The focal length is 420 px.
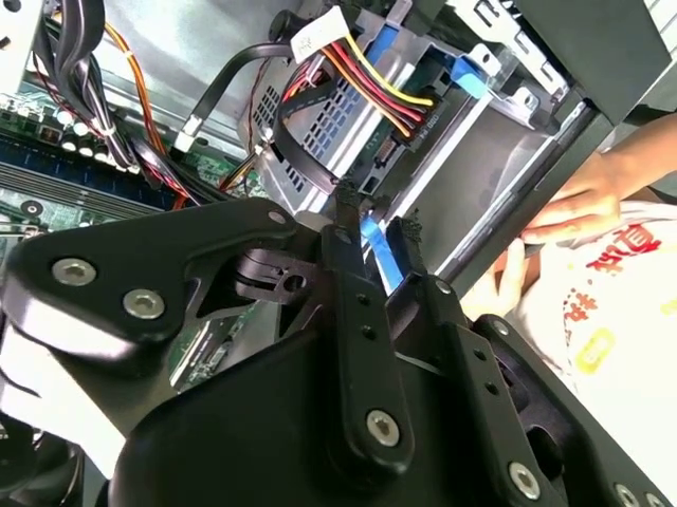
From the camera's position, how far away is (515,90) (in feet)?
0.606

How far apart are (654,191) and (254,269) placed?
2.478 ft

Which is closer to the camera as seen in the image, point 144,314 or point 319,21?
point 144,314

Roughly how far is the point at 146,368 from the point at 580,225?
467mm

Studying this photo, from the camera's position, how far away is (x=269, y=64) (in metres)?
0.273

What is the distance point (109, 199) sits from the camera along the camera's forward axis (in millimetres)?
264

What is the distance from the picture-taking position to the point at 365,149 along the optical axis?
19.0 centimetres

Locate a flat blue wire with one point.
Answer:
[379,251]

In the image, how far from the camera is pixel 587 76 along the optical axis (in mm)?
177

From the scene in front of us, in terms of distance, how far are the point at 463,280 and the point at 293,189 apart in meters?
0.105

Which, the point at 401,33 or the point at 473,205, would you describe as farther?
the point at 473,205

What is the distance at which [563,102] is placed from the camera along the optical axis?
0.186 metres

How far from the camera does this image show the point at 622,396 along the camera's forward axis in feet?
1.780

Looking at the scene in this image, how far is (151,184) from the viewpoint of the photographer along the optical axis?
0.245 metres

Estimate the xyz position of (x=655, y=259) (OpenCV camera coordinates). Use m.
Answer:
(0.429, 0.011, 0.559)

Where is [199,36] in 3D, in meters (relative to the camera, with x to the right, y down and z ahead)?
(-0.087, -0.136, 0.264)

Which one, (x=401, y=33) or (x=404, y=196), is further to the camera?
(x=404, y=196)
